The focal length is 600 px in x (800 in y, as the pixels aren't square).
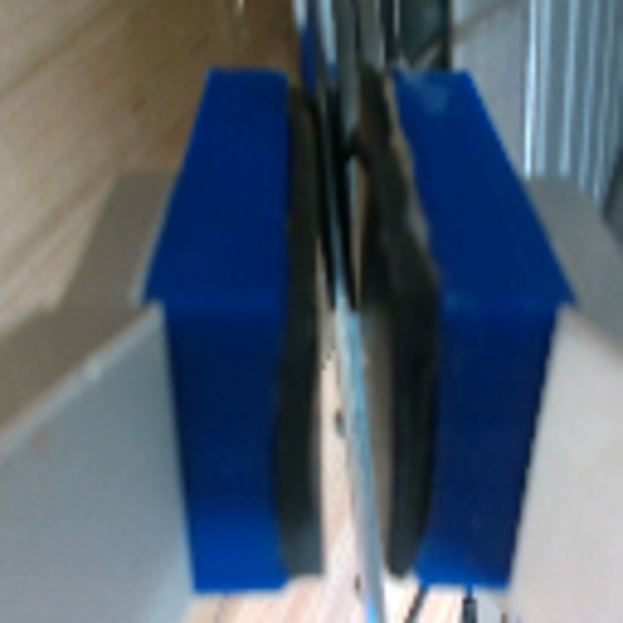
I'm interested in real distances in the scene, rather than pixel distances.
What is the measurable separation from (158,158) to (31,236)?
0.125 feet

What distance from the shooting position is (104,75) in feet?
0.487

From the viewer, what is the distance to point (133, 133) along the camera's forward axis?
0.517 feet

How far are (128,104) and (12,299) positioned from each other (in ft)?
0.153

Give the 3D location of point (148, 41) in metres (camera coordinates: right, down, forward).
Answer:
(-0.042, -0.052, 0.157)

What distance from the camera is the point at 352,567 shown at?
12.95 inches

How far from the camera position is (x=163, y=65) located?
0.531ft

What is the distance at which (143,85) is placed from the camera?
15.8cm

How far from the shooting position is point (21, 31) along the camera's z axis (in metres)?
0.131

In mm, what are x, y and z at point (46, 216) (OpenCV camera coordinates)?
(-62, -16, 142)

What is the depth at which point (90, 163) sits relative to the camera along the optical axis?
0.149 metres

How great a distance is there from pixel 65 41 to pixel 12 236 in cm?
3.6

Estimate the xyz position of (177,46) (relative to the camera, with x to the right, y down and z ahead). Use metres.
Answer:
(-0.037, -0.054, 0.164)

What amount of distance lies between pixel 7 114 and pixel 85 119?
1.8cm

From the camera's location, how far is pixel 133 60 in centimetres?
15.5

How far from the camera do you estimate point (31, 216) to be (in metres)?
0.139

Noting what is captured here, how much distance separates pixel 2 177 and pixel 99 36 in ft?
0.113
